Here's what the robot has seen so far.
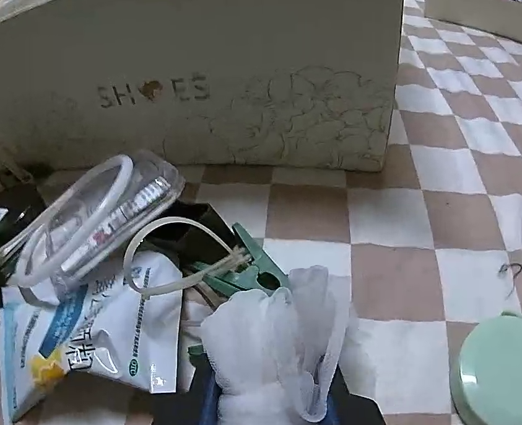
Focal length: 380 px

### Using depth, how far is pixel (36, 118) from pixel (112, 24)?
89 mm

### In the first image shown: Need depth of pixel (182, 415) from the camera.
80 mm

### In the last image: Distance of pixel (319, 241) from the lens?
169 mm

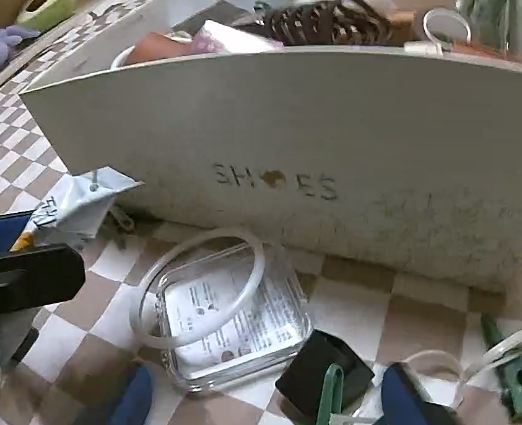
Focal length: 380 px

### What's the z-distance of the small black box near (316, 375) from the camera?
135 mm

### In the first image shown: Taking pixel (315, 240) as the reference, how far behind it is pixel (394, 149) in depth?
38 mm

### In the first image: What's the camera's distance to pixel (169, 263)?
154 mm

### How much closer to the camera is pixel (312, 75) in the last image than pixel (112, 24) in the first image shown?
29 mm

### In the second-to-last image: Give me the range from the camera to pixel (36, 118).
204 mm

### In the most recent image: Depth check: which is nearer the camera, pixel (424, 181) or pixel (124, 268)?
pixel (424, 181)

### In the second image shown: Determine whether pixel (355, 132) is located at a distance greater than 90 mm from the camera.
yes

